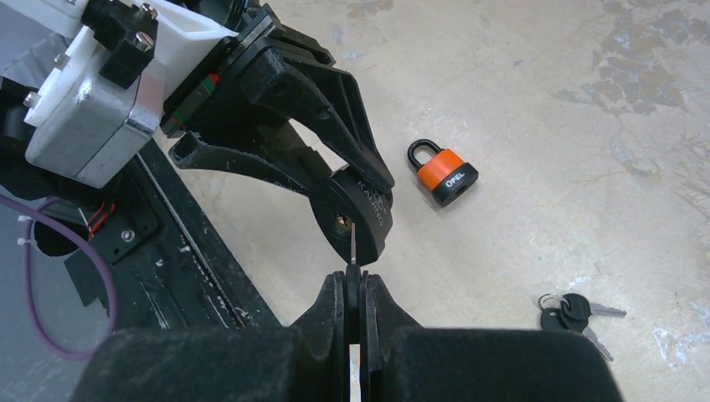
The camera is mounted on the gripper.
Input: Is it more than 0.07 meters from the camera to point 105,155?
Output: yes
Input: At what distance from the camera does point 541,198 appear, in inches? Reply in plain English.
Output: Relative to the camera, point 541,198 sits at a depth of 13.7 inches.
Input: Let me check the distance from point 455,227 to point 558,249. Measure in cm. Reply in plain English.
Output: The Euclidean distance from point 455,227 to point 558,249 measures 9.5 centimeters.
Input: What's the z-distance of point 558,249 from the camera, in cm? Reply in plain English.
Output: In this image, the depth of point 558,249 is roughly 33.1 centimeters.
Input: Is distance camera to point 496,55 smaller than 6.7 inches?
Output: no
